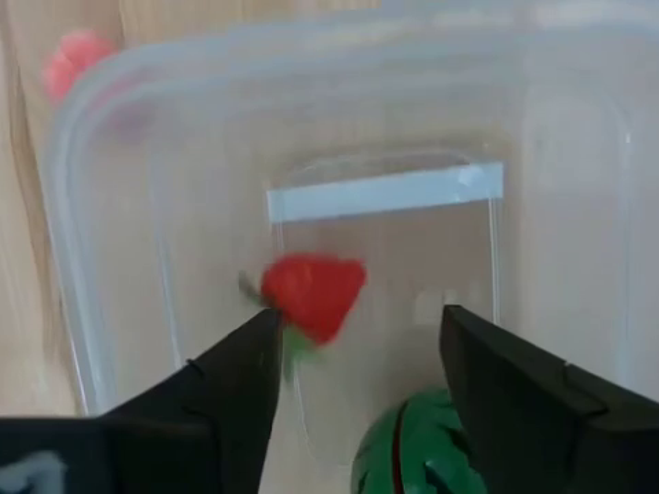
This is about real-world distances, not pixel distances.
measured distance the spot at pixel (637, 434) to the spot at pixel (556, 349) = 4.9 inches
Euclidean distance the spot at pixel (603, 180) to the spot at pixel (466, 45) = 2.5 inches
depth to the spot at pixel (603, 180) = 5.8 inches
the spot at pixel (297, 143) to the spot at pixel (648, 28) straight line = 4.5 inches
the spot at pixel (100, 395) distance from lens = 7.7 inches
